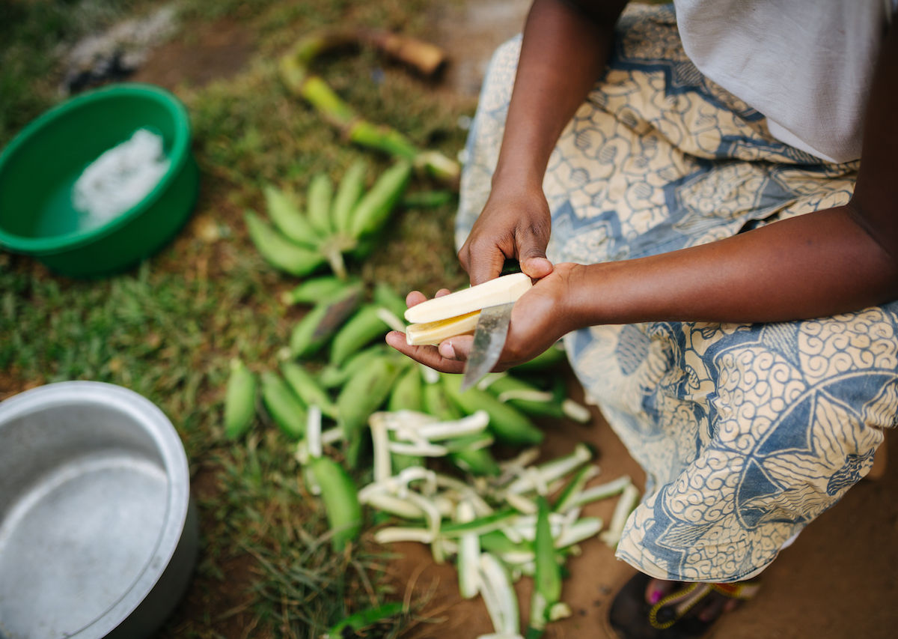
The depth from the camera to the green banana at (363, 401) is 804mm.
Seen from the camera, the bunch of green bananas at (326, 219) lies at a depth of 1008mm.
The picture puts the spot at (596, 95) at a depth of 686mm.
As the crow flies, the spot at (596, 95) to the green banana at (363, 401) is 444mm.
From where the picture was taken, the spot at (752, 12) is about 547mm away.
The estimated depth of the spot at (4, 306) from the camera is 996mm.
